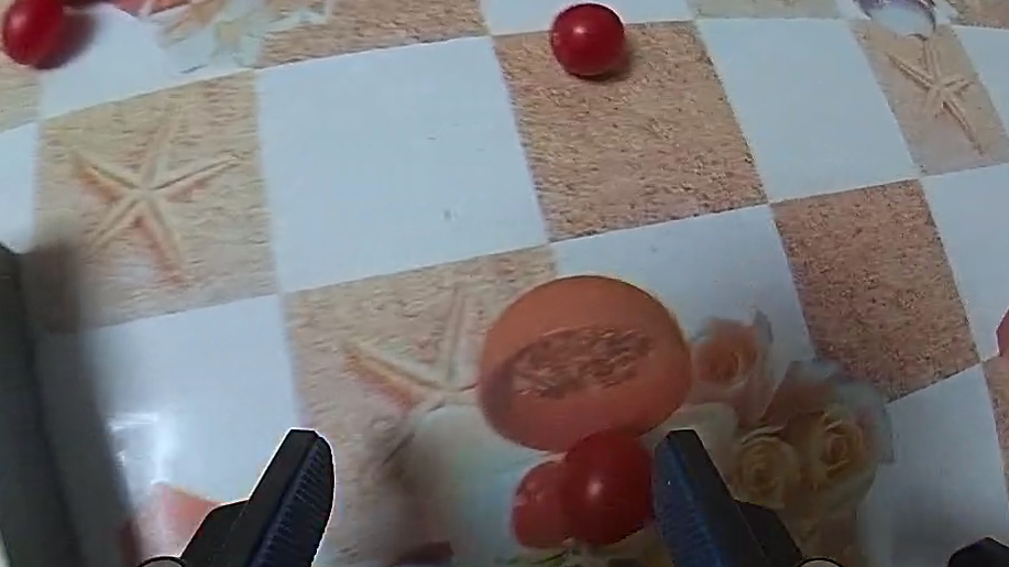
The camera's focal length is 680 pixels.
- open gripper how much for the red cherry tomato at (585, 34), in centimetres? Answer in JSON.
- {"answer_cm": 2.1}
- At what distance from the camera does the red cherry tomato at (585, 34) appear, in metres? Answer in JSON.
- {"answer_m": 0.170}
